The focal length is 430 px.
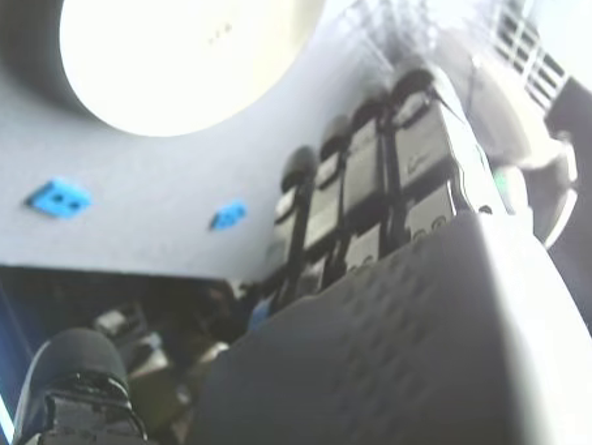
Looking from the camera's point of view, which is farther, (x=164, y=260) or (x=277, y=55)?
(x=164, y=260)

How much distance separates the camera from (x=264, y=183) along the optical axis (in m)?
0.585

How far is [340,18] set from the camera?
396 millimetres

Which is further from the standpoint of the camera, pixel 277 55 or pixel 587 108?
pixel 587 108

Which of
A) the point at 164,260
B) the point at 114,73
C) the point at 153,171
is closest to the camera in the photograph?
the point at 114,73

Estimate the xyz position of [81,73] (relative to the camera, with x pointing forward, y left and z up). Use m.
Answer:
(0.246, 0.122, 0.084)

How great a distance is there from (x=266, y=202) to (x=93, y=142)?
1.092ft

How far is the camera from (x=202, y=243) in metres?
0.624

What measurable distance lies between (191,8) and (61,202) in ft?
0.619

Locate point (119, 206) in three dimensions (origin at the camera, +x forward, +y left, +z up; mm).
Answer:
(423, 173, 15)

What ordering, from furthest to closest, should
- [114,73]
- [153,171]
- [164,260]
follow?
[164,260] → [153,171] → [114,73]

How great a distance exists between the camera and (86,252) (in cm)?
45.2

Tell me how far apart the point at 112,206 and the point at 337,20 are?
274mm

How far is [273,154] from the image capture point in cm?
52.9

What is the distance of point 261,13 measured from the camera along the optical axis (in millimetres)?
327

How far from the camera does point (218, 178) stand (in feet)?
1.638

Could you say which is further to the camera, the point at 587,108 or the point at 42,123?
the point at 587,108

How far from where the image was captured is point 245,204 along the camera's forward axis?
0.602 meters

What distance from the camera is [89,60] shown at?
25.5 cm

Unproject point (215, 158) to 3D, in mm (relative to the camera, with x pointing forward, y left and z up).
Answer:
(461, 86, 68)

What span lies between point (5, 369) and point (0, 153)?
394mm

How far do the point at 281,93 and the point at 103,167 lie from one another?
0.599 feet

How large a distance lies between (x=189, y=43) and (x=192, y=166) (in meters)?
0.154
